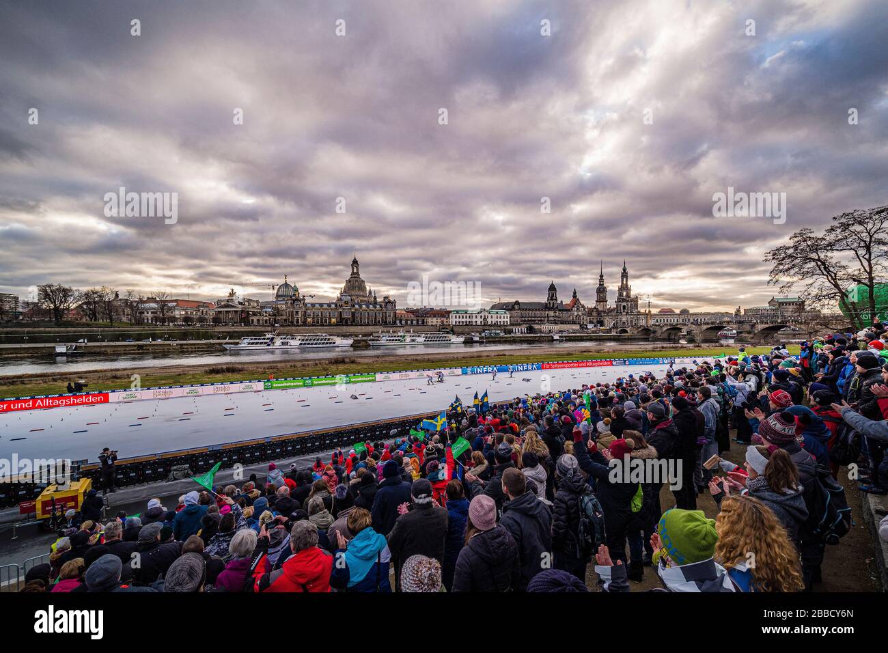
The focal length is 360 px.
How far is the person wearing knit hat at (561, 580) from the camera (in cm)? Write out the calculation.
Opposite edges: (526, 590), (588, 590)
Real span: about 35.0 cm
Span in pixels = 588 - 526 = 62 px
Distance = focal length * real span / span in pixels = 360 * 35.0 / 62 = 203.2 cm
